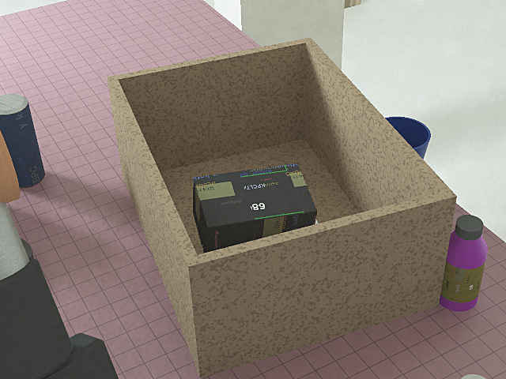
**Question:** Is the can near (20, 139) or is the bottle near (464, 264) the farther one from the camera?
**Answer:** The farther one is the can.

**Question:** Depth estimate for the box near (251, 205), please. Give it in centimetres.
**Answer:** The depth is 89.4cm.

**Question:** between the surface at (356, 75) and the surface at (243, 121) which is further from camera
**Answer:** That would be the surface at (356, 75).

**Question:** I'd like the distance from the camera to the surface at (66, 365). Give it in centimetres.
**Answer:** Its depth is about 51.1cm.

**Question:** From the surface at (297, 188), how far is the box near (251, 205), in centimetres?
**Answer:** Around 6.2cm, point to point.

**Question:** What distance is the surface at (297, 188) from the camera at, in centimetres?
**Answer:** About 91.7cm from the camera.

